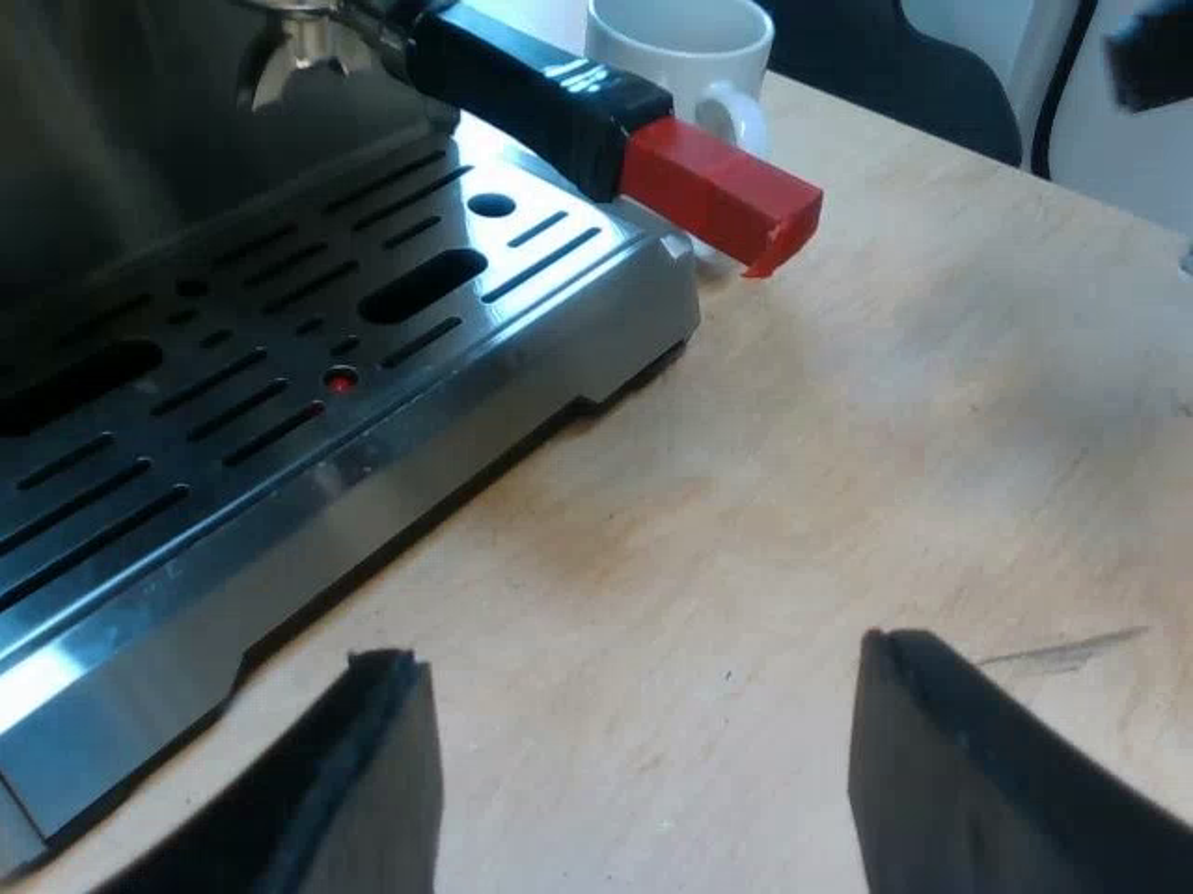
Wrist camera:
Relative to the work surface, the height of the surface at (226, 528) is six centimetres.
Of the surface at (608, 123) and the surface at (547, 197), the surface at (547, 197) is lower.
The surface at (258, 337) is six centimetres above the work surface.
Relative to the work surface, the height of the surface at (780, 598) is zero centimetres.
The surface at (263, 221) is six centimetres above the work surface.
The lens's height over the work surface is twenty-nine centimetres.
